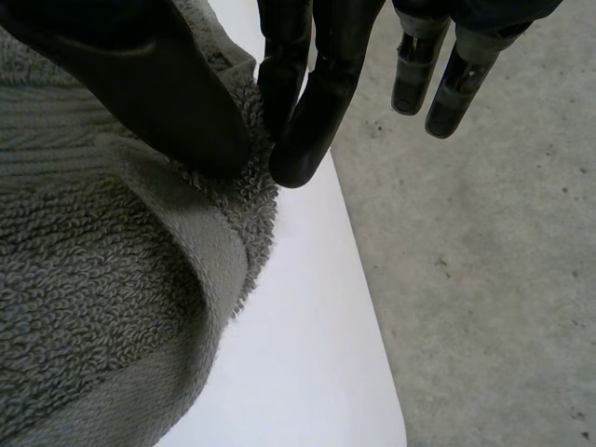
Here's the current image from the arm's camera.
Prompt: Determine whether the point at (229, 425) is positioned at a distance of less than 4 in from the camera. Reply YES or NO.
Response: NO

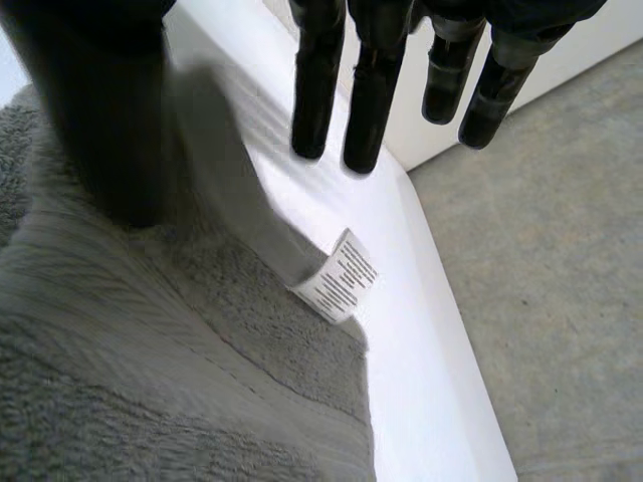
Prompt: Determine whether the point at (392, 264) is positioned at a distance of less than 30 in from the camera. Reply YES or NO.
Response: YES

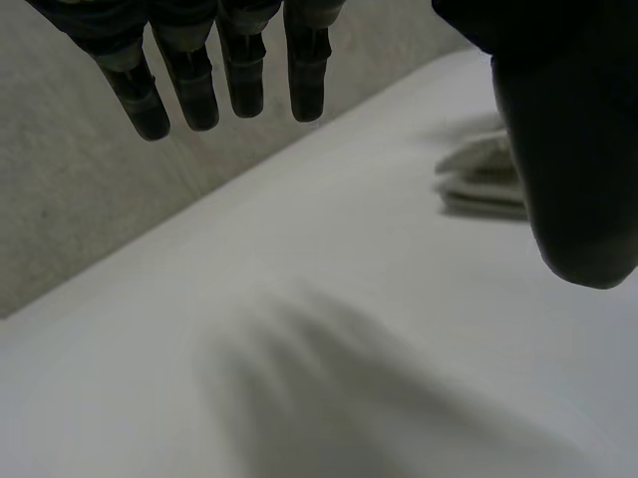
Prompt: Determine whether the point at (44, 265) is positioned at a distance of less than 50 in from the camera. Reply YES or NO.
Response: YES

